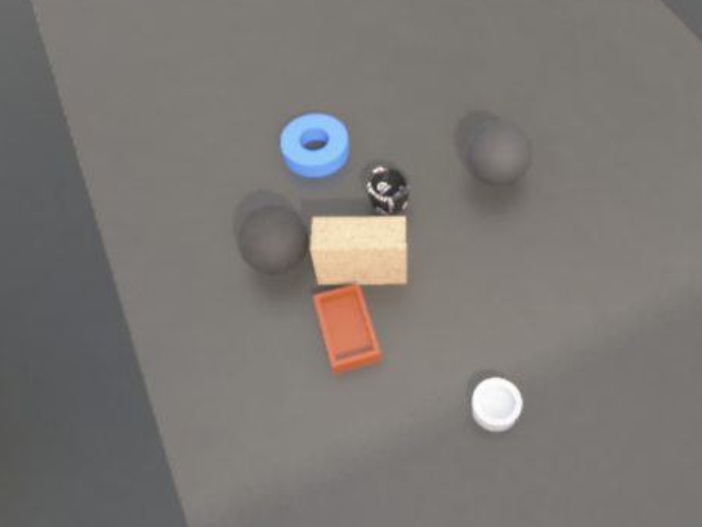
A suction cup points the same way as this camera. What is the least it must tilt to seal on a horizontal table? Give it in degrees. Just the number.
31
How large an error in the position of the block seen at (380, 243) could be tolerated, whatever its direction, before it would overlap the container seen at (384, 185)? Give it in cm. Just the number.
4.2
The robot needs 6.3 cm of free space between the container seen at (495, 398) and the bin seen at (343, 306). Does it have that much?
Yes.
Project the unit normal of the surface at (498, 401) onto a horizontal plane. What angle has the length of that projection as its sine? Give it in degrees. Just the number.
1
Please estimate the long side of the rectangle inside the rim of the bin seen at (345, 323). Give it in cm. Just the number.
6.5
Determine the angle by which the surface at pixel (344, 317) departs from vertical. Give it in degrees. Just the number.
90
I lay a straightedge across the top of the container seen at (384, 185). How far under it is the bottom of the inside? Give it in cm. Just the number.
2.5
